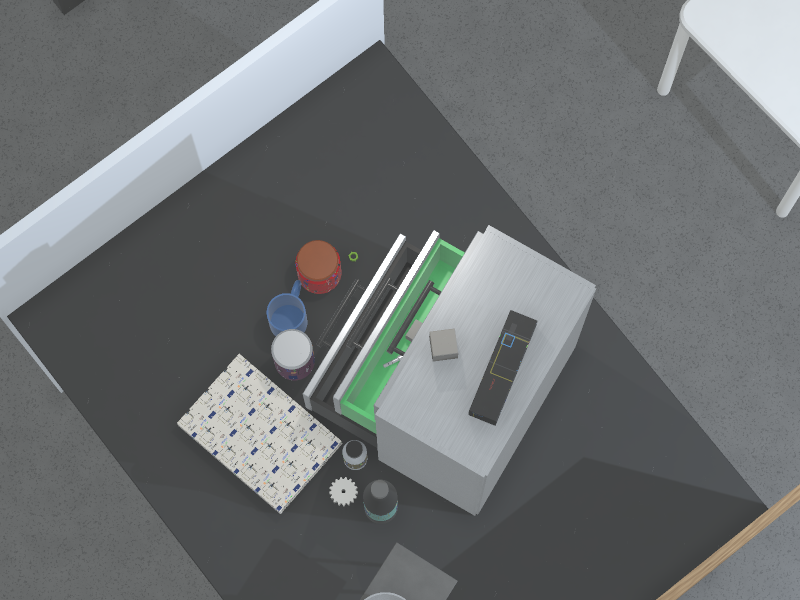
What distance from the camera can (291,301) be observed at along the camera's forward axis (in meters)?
4.049

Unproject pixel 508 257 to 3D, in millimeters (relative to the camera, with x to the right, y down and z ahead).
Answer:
(178, -70, 3631)

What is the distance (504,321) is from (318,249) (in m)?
0.525

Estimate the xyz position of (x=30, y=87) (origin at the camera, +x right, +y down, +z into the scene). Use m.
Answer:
(-0.827, -0.475, 4.939)

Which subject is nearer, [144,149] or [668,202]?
[144,149]

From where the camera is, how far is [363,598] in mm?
3826

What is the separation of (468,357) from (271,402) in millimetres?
554

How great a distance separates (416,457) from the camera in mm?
3743

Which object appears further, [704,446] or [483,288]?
[704,446]

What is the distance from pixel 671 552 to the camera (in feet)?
13.049

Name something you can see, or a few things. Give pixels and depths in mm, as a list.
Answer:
- cube (443, 345): 3555 mm
- gear (340, 488): 3989 mm

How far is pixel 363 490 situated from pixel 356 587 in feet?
0.577

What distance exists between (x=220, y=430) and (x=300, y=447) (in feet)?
0.488

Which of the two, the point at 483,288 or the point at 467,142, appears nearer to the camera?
the point at 483,288

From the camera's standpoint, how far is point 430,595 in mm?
3827

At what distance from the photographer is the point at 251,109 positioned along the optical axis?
4.035 m

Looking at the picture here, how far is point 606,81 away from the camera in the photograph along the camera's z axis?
16.206ft

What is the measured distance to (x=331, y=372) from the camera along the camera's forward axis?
3938 millimetres
